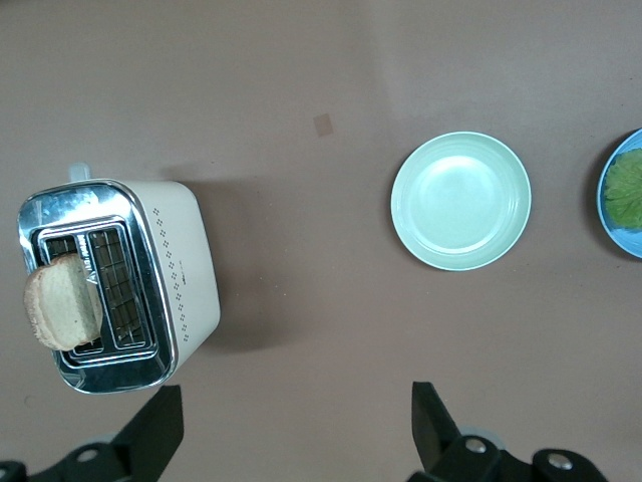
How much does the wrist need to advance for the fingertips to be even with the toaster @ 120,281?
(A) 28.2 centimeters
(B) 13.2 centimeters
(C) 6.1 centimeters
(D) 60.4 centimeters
A
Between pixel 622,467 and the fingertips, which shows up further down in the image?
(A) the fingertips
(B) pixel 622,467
B
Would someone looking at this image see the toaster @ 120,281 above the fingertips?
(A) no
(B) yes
B
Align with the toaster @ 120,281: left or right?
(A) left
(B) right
A
